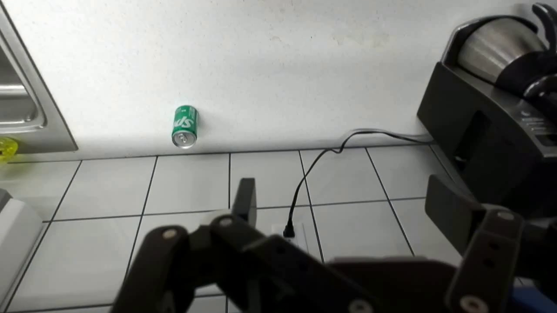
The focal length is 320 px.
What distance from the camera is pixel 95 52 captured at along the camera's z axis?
685 mm

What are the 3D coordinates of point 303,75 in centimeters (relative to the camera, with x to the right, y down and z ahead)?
(5.5, -18.9, 77.4)

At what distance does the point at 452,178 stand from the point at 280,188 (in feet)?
1.581

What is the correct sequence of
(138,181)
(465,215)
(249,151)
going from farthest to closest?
(249,151) > (138,181) > (465,215)

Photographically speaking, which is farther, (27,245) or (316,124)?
(316,124)

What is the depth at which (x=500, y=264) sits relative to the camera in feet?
0.267

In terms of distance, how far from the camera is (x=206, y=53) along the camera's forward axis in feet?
2.330

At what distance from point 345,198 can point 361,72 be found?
318 mm

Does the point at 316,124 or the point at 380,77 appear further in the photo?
the point at 316,124

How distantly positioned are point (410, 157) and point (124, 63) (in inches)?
31.38

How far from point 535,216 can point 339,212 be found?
0.392 meters

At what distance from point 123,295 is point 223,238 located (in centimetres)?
3.3

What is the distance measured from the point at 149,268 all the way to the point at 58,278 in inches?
28.06

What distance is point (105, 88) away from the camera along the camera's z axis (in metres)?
0.743

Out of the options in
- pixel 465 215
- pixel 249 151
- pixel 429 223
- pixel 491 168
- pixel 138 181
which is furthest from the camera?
pixel 249 151

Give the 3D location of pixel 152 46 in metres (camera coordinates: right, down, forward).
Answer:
(-0.279, -0.230, 0.688)

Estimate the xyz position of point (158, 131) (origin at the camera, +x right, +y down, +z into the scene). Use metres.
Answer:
(-0.327, -0.057, 0.843)

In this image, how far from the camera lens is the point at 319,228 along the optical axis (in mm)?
748

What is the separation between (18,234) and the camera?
64.2 centimetres

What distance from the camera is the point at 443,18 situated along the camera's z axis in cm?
71.2

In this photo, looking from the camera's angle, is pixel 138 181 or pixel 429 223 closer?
pixel 429 223

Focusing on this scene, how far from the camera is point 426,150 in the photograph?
3.177ft

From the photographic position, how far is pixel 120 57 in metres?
0.696
